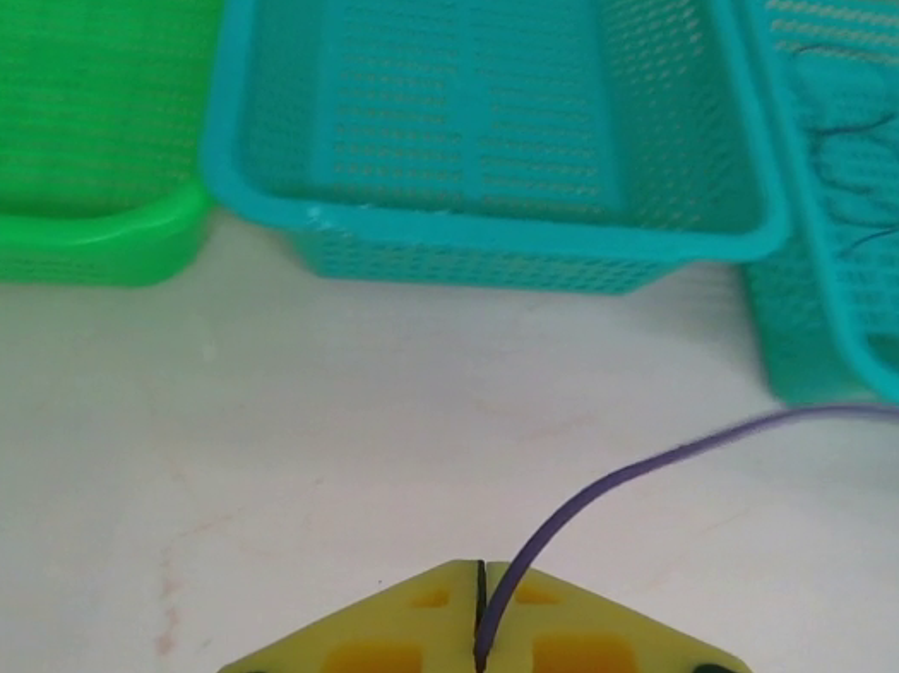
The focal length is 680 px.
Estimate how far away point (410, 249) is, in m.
0.32
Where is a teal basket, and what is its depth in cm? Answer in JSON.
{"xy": [446, 108], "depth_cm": 43.4}
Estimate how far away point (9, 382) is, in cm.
32.2
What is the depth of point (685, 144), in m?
0.38
